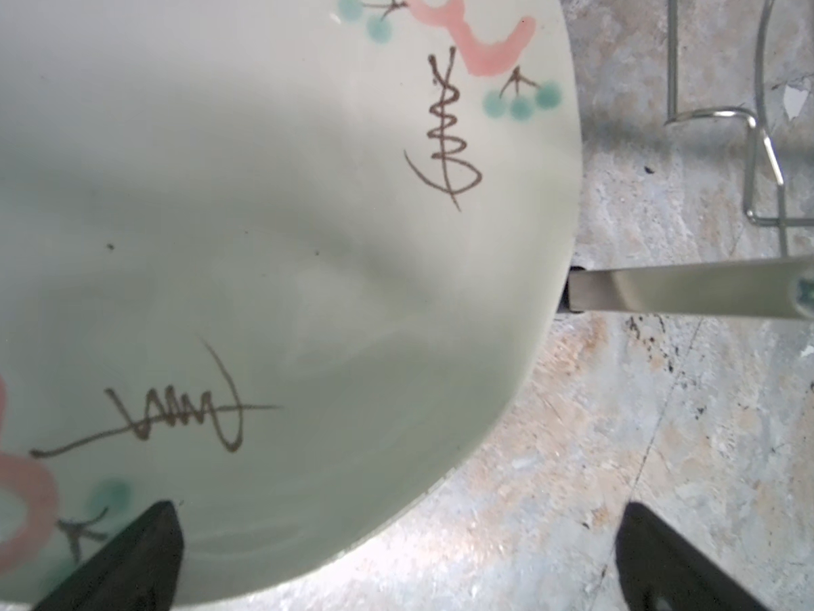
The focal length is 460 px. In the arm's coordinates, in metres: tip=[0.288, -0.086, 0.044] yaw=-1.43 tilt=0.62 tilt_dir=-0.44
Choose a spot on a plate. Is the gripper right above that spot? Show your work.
Plate: pixel (169, 150)
Going straight down, the gripper lands at: (360, 481)
Gap right in the image ~ -0.046 m
Gap up in the image ~ 0.076 m
Image right, in the arm's axes = (cos(yaw), sin(yaw)) = (cos(-1.43), sin(-1.43)) = (0.140, -0.990)
Image up, in the arm's axes = (-sin(yaw), cos(yaw)) = (0.990, 0.140)
Move = gap right * image right + gap up * image up = -0.046 * (0.140, -0.990) + 0.076 * (0.990, 0.140) = (0.069, 0.056) m
Goal = tip + move = (0.288, -0.086) + (0.069, 0.056) = (0.357, -0.030) m
Length of the move = sqrt(0.069**2 + 0.056**2) = 0.089 m
Lined up (within 0.02 m)? 0.089 >= 0.02, so no
